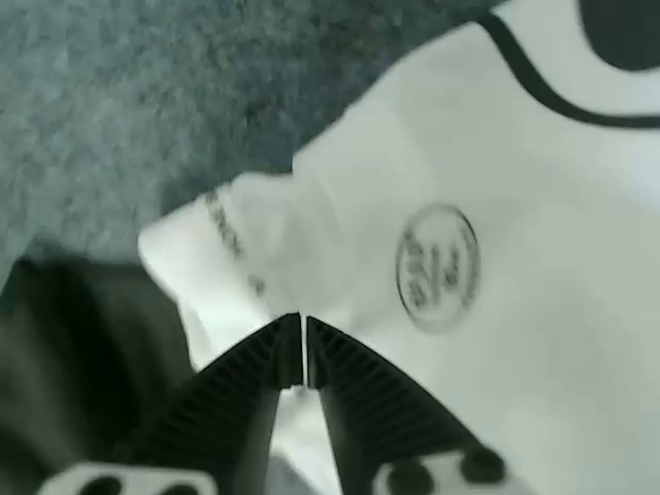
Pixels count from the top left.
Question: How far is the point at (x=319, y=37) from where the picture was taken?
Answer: The estimated depth of the point at (x=319, y=37) from the camera is 12.7 cm.

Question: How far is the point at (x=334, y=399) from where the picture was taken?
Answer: The estimated depth of the point at (x=334, y=399) from the camera is 9.9 cm.

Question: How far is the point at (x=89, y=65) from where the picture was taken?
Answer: The estimated depth of the point at (x=89, y=65) from the camera is 13.2 cm.

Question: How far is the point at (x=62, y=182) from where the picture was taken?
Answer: The estimated depth of the point at (x=62, y=182) from the camera is 14.1 cm.

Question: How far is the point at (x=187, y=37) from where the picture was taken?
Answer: The estimated depth of the point at (x=187, y=37) from the camera is 12.9 cm.

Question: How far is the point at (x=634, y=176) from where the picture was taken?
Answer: The estimated depth of the point at (x=634, y=176) from the camera is 13.3 cm.

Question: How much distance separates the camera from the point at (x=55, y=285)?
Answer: The z-distance from the camera to the point at (x=55, y=285) is 13.9 cm.

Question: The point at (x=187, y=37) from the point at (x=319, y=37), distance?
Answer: Measured point to point, the point at (x=187, y=37) and the point at (x=319, y=37) are 3.7 cm apart.

